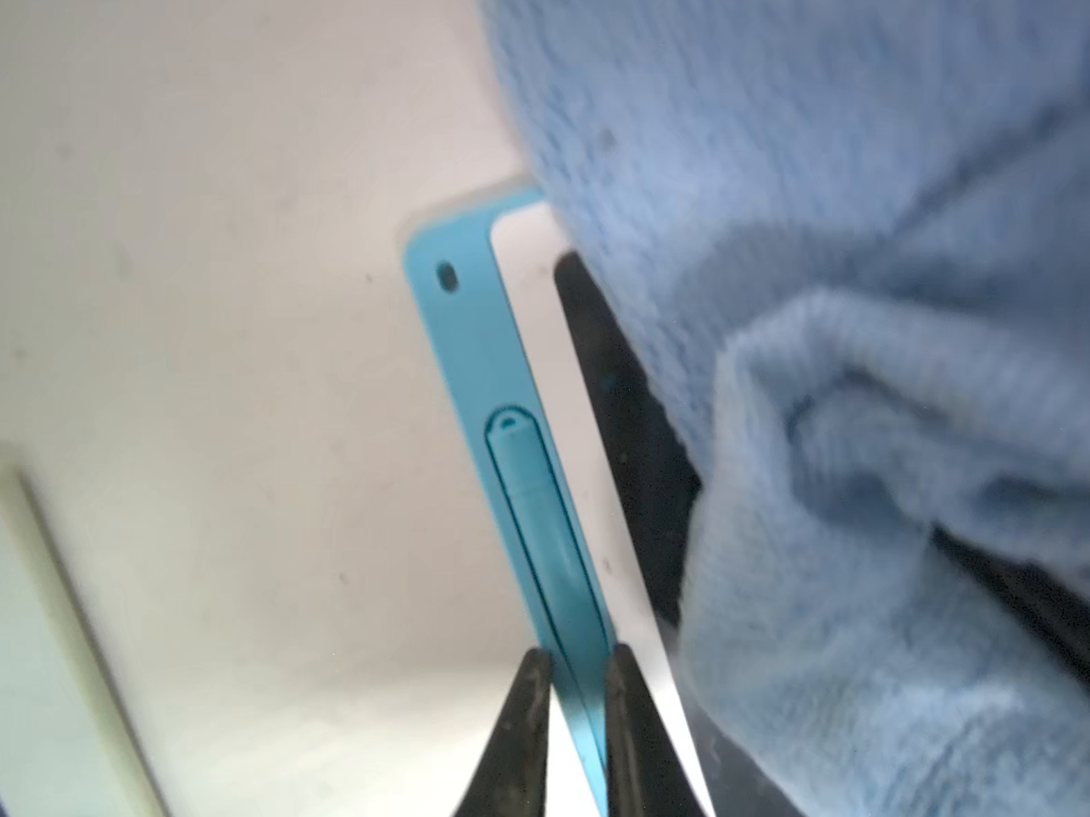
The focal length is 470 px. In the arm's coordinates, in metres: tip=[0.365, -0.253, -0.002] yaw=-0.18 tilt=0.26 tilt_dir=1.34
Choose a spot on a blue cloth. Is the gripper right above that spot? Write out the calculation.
Blue cloth: at (909, 213)
Going straight down, the gripper lands at: (580, 669)
Error right in the image: about 0.046 m
Error up in the image: about 0.081 m
Image right, in the arm's axes = (cos(yaw), sin(yaw)) = (cos(-0.18), sin(-0.18)) = (0.984, -0.179)
Image up, in the arm's axes = (-sin(yaw), cos(yaw)) = (0.179, 0.984)
Move = error right * image right + error up * image up = 0.046 * (0.984, -0.179) + 0.081 * (0.179, 0.984) = (0.060, 0.071) m
New position = tip + move = (0.365, -0.253) + (0.060, 0.071) = (0.425, -0.182) m
Distance to move = sqrt(0.060^2 + 0.071^2) = 0.093 m
Lined up (within 0.02 m)? 0.093 >= 0.02, so no
